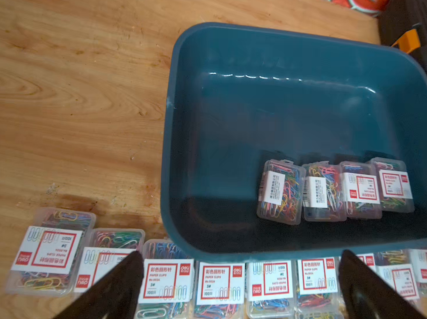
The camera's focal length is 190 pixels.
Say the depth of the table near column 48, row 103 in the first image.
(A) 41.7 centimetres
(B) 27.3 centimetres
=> B
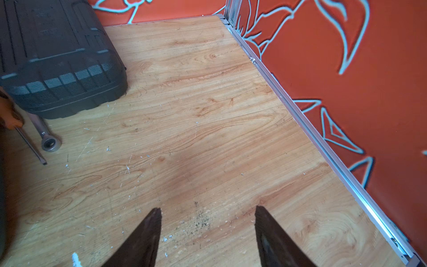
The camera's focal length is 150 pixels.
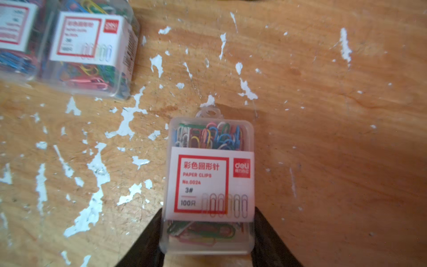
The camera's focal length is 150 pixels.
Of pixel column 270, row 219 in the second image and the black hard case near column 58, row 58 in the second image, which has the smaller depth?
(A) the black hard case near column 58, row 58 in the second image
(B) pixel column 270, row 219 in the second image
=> B
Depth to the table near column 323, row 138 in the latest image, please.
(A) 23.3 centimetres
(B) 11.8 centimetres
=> B
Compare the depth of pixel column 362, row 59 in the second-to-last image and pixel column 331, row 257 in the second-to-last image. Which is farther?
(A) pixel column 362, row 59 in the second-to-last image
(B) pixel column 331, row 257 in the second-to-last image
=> A
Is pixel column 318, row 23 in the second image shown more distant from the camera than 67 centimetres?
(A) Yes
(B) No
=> B
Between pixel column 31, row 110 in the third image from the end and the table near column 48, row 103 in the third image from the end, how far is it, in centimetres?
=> 1.9 centimetres
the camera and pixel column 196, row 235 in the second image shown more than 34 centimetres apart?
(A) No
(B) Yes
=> A
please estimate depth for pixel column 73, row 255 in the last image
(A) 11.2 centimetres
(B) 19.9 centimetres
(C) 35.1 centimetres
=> A
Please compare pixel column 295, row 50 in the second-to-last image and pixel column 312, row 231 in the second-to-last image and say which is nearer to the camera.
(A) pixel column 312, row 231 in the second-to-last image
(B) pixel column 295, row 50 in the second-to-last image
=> A
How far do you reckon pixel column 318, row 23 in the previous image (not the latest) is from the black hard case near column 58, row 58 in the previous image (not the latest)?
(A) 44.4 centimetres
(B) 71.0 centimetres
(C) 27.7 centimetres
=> A
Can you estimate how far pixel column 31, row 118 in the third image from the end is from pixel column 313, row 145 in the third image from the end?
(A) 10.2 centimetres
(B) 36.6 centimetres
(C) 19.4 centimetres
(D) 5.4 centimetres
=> B
